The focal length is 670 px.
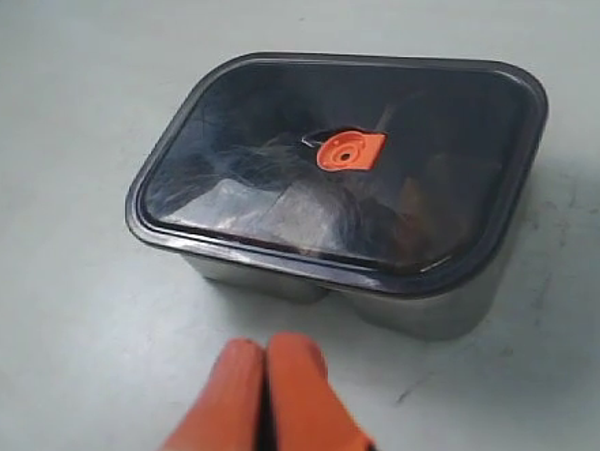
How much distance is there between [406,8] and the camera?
53.5 cm

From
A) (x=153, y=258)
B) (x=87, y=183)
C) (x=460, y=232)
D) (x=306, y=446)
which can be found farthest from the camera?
(x=87, y=183)

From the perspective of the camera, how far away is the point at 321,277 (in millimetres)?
321

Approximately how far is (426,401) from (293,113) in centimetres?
17.6

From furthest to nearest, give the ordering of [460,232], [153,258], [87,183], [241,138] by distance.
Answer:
[87,183], [153,258], [241,138], [460,232]

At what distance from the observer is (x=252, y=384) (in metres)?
0.097

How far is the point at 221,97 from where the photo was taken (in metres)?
0.424

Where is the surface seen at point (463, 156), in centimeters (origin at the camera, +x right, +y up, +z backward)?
(8.2, 3.5, -34.2)

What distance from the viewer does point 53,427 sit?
40.1cm

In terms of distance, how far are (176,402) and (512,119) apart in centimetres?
23.9

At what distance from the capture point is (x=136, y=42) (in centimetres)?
65.6

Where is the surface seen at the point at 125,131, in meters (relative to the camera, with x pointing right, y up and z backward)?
(-0.149, 0.080, -0.566)

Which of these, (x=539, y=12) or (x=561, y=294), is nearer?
(x=561, y=294)

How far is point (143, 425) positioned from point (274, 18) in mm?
374

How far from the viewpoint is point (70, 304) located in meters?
0.460

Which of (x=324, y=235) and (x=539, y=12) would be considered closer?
(x=324, y=235)

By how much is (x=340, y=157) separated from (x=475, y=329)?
0.113 meters

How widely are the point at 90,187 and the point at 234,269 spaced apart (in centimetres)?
20.2

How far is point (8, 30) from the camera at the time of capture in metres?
0.784

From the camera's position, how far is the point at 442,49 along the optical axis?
490 mm

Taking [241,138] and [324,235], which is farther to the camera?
[241,138]

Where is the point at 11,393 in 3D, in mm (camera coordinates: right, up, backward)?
(-185, -107, -429)

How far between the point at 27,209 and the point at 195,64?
190 millimetres
